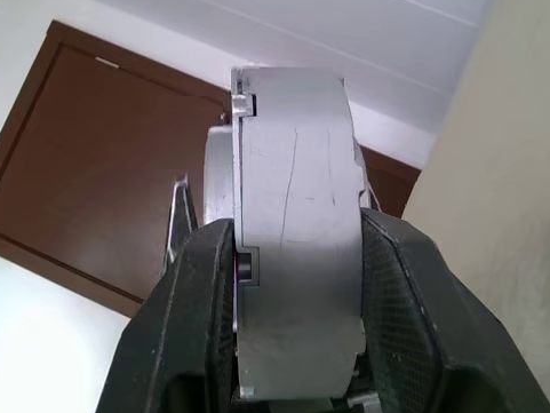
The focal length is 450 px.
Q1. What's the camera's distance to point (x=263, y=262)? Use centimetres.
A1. Around 9.0 cm.

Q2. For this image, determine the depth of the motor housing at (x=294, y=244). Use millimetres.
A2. Around 90 mm.

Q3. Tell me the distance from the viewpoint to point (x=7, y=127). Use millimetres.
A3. Around 1293 mm.

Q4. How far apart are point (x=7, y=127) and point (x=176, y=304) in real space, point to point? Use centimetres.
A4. Around 147.6 cm.

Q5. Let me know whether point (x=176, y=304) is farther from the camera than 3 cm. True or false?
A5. True.

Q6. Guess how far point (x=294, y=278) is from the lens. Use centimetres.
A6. Around 9.1 cm.

